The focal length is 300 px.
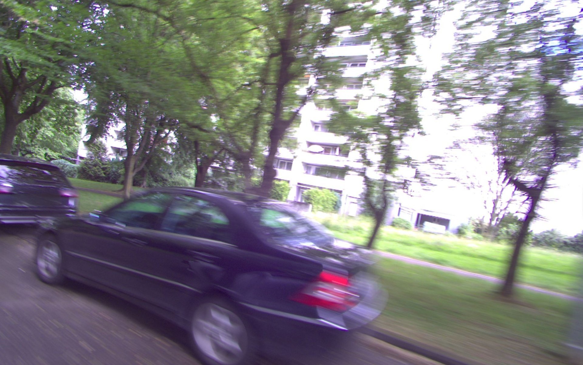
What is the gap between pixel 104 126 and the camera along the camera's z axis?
28.6 m

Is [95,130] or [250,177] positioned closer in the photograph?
[250,177]

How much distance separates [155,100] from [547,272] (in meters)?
13.9

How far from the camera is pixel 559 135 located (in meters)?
6.00

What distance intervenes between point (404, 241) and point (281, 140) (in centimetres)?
1014

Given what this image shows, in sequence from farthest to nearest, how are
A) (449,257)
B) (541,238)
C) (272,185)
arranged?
1. (541,238)
2. (449,257)
3. (272,185)

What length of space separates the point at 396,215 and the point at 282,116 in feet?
95.5

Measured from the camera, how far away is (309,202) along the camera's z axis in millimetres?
27898

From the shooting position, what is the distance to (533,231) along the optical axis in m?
5.81

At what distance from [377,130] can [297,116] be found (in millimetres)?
4050

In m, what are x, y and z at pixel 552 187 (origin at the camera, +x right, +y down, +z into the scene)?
(4.91, -0.05, 5.67)

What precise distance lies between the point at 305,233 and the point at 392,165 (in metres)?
4.85

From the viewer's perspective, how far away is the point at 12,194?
495 centimetres

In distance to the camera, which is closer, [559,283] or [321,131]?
[559,283]

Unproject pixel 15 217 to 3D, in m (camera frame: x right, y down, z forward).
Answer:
(-4.94, 0.46, 5.32)

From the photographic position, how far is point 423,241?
45.9ft

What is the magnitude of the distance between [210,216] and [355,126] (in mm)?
5445

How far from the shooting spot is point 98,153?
35.7 m

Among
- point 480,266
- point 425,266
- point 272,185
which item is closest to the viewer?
point 272,185

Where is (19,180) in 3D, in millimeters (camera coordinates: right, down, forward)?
(-4937, -182, 5411)

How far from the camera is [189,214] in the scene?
465 centimetres

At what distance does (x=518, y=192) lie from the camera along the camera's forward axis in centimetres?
632

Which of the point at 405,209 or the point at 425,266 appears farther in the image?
the point at 405,209
